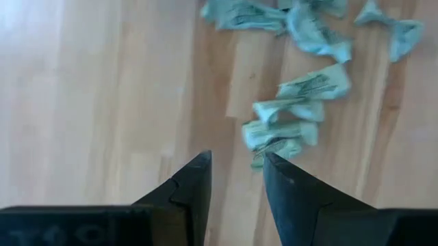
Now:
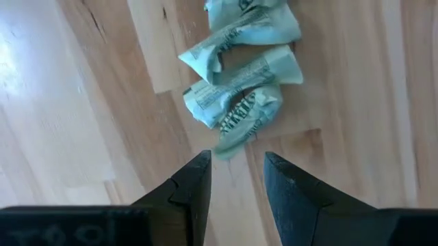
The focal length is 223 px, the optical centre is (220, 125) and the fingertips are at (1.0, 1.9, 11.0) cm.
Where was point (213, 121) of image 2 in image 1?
[254, 147]
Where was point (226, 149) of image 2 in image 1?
[257, 166]
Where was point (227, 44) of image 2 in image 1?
[284, 110]
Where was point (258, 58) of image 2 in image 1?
[296, 123]
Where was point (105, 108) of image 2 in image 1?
[189, 111]
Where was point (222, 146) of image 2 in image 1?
[254, 164]
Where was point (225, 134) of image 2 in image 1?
[259, 157]
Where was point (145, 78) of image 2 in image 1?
[224, 104]
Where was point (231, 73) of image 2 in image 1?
[279, 125]
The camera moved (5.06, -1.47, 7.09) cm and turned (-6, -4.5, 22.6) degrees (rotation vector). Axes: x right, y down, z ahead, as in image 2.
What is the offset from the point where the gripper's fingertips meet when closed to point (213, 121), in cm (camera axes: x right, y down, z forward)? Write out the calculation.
Same point in image 1: (254, 147)
Lens distortion: small
Without the rotation = (254, 147) rotated by (6, 4.5, -22.6) degrees = (273, 106)
Parallax in x = 273 − 213 = 60 px
Pixels from centre = 273 − 220 = 53 px
Depth = (focal length × move right − pixels from centre × move ahead) / parallax = (223 × 5.06 − 53 × 7.09) / 60 = (1128.38 − 375.77) / 60 = 752.61 / 60 = 12.5 cm
Right of the camera = (x − centre x) × depth / focal length = (213 − 220) × 12.5 / 223 = -0.4 cm
Down from the camera = (y − centre y) × depth / focal length = (121 − 125) × 12.5 / 223 = -0.2 cm
Offset = (right, down, depth) − fingertips = (-0.4, -0.2, 12.5) − (1.0, 1.9, 11.0) = (-1.4, -2.1, 1.5) cm
Between the fingers? no
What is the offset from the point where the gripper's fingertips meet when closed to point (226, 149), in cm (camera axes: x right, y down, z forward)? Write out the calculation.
Same point in image 1: (257, 166)
Lens distortion: small
Without the rotation = (257, 166) rotated by (6, 4.5, -22.6) degrees = (283, 122)
Parallax in x = 283 − 226 = 57 px
Pixels from centre = 283 − 220 = 63 px
Depth = (focal length × move right − pixels from centre × move ahead) / parallax = (223 × 5.06 − 63 × 7.09) / 57 = (1128.38 − 446.67) / 57 = 681.71 / 57 = 12.0 cm
Right of the camera = (x − centre x) × depth / focal length = (226 − 220) × 12.0 / 223 = 0.3 cm
Down from the camera = (y − centre y) × depth / focal length = (149 − 125) × 12.0 / 223 = 1.3 cm
Offset = (right, down, depth) − fingertips = (0.3, 1.3, 12.0) − (1.0, 1.9, 11.0) = (-0.7, -0.6, 1.0) cm
Between the fingers? maybe
